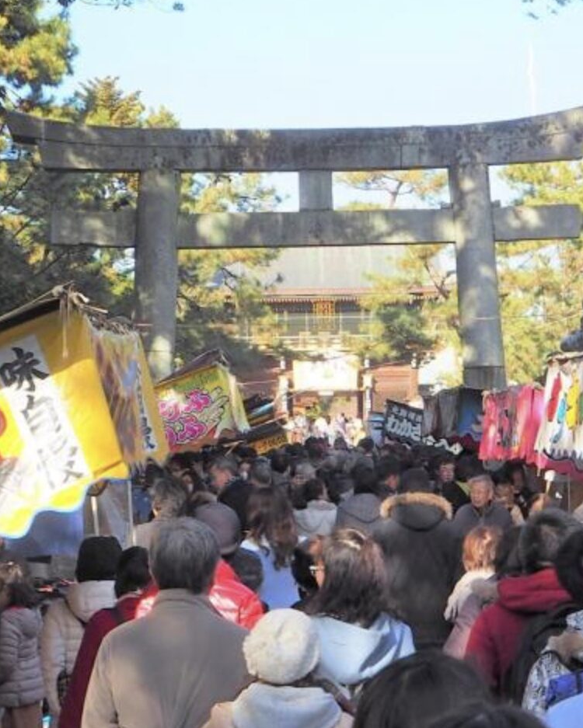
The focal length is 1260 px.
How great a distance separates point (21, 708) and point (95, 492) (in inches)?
68.6

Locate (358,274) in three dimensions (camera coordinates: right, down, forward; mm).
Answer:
(3103, -4123, 58320)

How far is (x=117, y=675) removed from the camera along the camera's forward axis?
3737 millimetres

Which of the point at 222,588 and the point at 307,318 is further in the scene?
the point at 307,318

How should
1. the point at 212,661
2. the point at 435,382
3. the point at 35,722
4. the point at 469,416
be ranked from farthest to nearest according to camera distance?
the point at 435,382
the point at 469,416
the point at 35,722
the point at 212,661

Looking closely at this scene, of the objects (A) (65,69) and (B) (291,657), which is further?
(A) (65,69)

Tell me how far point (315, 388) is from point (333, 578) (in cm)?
5466

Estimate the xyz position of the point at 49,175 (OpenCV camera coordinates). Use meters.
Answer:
(-4.78, -3.71, 25.06)

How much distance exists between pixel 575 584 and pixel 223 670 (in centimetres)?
107

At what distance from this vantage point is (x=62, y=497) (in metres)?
4.86

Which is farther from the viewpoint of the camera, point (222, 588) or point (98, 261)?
point (98, 261)

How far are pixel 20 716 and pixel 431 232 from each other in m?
14.4

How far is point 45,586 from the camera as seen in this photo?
9.23 metres

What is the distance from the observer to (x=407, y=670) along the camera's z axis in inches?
87.9

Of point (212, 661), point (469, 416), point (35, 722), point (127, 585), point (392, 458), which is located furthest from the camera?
point (469, 416)

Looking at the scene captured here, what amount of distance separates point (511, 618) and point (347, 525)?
3.39 metres

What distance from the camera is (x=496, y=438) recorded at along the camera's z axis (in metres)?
13.4

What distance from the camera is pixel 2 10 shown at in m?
11.9

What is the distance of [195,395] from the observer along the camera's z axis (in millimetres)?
14974

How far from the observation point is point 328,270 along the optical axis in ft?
192

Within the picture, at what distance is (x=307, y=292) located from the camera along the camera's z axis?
175 ft

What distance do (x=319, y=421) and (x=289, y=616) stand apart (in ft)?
161

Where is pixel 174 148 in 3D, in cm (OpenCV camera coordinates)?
(-178, -327, 1929)
